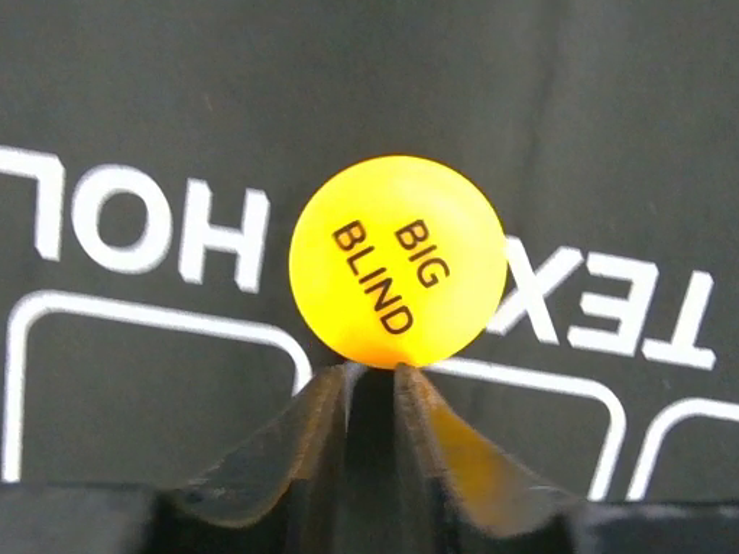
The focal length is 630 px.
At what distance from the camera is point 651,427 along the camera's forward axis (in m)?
0.15

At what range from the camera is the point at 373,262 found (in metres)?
0.13

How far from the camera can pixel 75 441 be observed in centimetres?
15.3

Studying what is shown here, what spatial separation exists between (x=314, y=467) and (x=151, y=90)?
92 millimetres

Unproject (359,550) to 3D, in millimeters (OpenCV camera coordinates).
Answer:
(-3, 72, 161)

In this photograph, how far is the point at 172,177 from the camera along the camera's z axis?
0.458ft

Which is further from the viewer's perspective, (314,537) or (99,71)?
(99,71)

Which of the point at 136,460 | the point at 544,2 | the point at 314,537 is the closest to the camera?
the point at 314,537

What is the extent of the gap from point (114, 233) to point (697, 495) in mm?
158

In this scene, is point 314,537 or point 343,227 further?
point 343,227

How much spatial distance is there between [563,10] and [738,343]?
88 millimetres

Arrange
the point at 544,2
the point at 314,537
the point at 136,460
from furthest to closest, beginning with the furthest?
1. the point at 136,460
2. the point at 544,2
3. the point at 314,537

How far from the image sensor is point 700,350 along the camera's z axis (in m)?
0.15

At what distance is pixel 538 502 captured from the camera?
70 mm

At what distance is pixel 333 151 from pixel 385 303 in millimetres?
35

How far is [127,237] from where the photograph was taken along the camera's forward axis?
5.61 inches

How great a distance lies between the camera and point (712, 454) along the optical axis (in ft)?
0.52

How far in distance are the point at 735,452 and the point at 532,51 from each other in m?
0.11

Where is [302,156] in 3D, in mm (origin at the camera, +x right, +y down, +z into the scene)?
(-15, -26, 139)

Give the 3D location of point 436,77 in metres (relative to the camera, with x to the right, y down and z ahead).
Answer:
(0.014, -0.043, 0.136)

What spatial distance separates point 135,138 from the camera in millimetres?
138

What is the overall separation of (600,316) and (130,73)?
119 mm
